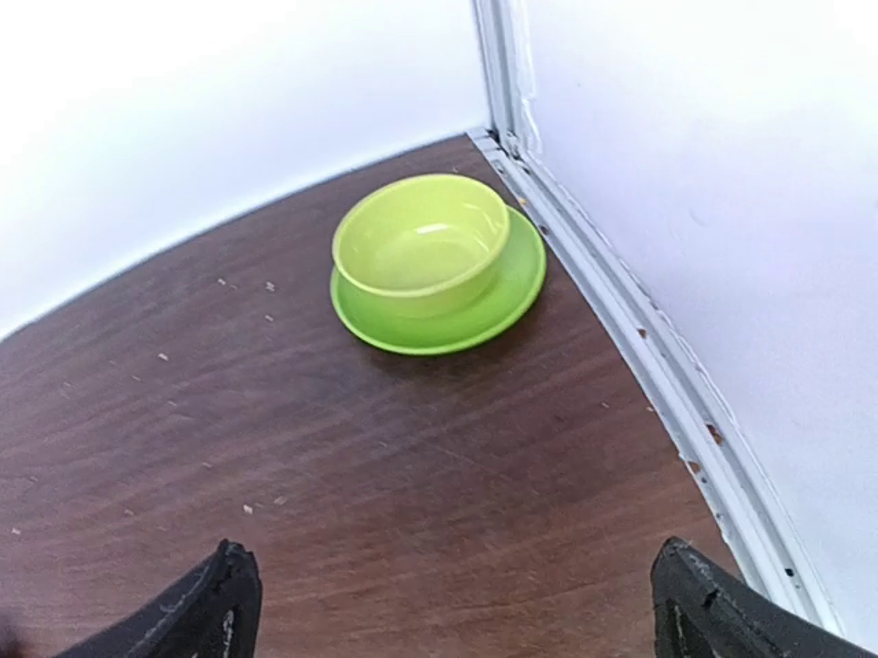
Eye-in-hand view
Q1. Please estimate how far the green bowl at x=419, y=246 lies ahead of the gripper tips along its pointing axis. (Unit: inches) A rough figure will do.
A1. 10 inches

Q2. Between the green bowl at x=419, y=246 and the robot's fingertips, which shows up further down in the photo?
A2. The robot's fingertips

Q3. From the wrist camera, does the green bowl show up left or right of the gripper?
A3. Left

